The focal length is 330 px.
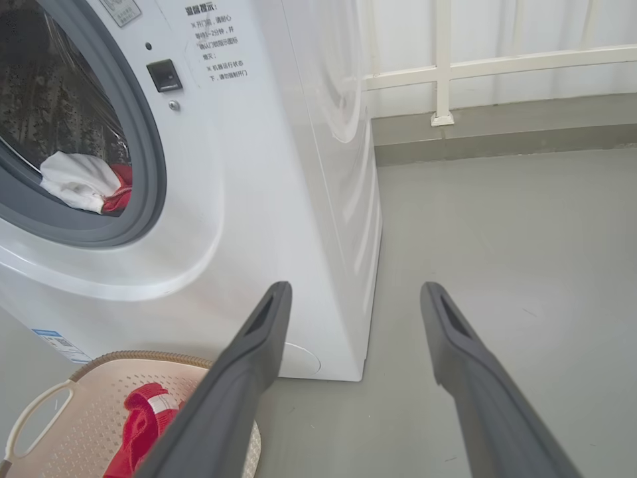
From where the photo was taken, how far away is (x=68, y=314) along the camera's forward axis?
0.53m

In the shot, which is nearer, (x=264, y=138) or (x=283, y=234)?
(x=264, y=138)

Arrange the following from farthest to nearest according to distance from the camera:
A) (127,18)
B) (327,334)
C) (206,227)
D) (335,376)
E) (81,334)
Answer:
(81,334) → (335,376) → (327,334) → (206,227) → (127,18)

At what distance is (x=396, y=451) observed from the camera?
0.42 meters

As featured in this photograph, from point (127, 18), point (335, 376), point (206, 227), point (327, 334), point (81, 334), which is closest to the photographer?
point (127, 18)

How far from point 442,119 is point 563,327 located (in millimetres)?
823

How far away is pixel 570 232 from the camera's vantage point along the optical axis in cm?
67.9

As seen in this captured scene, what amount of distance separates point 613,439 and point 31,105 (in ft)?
3.42

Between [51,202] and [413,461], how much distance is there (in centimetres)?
61.4

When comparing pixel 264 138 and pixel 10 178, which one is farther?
pixel 10 178

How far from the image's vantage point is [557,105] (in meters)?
1.05

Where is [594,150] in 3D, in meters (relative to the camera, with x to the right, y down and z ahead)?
(0.826, -0.270, 0.922)

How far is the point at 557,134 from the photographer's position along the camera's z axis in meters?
0.93

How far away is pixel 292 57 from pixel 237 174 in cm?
10.5

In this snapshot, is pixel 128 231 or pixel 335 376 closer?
pixel 128 231

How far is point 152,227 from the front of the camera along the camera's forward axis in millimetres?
395

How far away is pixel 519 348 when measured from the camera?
50.1 centimetres

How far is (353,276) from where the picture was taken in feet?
1.53

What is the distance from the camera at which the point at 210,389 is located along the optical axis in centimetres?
6.6

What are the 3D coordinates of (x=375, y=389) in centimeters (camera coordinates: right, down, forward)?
(9.2, 24.5, 50.6)

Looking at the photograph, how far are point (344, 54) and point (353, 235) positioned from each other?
243 mm

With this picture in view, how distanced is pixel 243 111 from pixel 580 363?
58.0cm

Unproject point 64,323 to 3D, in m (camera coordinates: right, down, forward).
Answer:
(-0.425, 0.142, 0.556)
